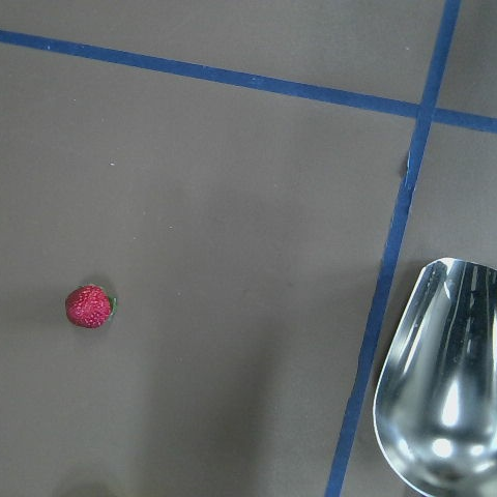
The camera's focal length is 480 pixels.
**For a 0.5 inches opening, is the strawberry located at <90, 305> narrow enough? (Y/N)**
N.

